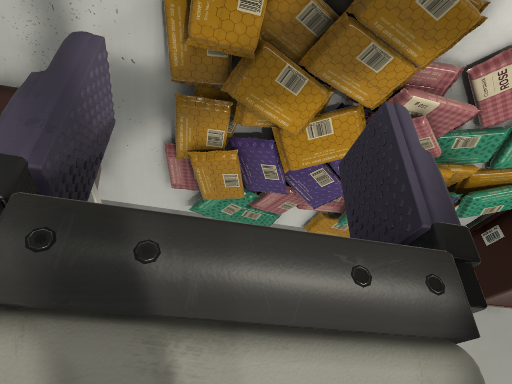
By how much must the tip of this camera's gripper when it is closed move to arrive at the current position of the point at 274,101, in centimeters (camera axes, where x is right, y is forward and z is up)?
(2.5, 25.1, 7.1)

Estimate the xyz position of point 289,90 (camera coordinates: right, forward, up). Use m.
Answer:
(0.037, 0.375, 0.112)

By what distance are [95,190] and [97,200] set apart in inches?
0.64

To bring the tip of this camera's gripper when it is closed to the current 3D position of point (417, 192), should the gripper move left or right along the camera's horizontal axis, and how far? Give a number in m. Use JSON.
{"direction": "right", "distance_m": 0.052}

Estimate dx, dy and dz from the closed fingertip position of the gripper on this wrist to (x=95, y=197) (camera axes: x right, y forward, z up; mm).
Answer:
(-187, 276, -37)

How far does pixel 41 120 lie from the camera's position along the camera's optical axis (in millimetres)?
79

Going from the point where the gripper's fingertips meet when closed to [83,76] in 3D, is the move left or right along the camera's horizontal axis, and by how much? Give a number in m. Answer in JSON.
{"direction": "left", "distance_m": 0.042}

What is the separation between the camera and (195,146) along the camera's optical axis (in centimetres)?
46.2

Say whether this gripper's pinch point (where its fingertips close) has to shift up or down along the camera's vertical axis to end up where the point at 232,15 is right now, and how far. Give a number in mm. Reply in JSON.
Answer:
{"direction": "up", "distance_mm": 132}

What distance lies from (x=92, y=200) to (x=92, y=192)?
38 mm

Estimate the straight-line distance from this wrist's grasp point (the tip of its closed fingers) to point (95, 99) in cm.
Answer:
5.1

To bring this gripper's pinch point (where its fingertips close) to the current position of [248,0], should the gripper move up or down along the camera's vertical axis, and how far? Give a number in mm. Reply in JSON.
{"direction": "up", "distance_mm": 142}

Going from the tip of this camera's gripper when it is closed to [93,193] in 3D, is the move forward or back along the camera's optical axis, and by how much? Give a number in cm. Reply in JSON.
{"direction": "forward", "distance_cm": 26.8}

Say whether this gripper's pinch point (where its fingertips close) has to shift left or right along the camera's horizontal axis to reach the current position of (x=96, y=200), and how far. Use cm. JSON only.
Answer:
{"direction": "left", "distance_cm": 18.8}

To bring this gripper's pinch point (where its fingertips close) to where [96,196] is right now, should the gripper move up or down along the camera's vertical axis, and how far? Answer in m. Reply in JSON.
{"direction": "down", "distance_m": 0.036}

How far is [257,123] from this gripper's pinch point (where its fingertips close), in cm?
30.7

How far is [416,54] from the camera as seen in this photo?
1.128ft

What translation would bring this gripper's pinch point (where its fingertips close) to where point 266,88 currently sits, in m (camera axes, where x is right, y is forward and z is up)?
(0.016, 0.239, 0.082)

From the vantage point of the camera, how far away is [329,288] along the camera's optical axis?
0.07 metres
